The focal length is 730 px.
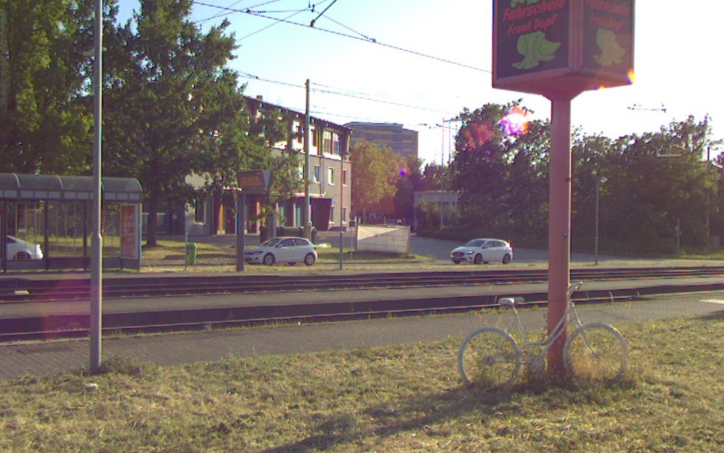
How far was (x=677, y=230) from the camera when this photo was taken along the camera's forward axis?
82.6 metres

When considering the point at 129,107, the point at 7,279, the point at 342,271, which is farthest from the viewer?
the point at 129,107

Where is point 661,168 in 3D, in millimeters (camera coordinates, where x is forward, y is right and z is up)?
(80243, 30149, 5652)

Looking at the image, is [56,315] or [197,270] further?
[197,270]

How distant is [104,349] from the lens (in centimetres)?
884

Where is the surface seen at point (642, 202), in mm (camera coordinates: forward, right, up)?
(75609, 26626, 2173)

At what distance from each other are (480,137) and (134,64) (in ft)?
141

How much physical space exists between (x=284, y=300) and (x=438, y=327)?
458cm

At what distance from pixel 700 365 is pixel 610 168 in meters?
72.2

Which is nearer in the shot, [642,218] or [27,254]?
[27,254]

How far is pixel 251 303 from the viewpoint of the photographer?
15.0 metres

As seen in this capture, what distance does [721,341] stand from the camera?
11.2 meters

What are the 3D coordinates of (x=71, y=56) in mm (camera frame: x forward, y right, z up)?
(36404, -15018, 8459)

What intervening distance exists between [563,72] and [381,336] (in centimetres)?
449

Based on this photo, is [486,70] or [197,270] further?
[197,270]

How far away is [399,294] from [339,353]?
29.7 ft

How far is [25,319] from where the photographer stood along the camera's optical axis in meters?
11.8

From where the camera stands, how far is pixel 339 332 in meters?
10.9

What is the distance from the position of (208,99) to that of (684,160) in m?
54.1

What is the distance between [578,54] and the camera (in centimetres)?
713

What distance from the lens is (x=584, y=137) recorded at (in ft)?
255

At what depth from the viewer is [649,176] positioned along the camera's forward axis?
251 feet

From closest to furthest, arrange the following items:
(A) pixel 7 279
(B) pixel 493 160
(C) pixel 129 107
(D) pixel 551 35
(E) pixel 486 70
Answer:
(D) pixel 551 35, (E) pixel 486 70, (A) pixel 7 279, (C) pixel 129 107, (B) pixel 493 160
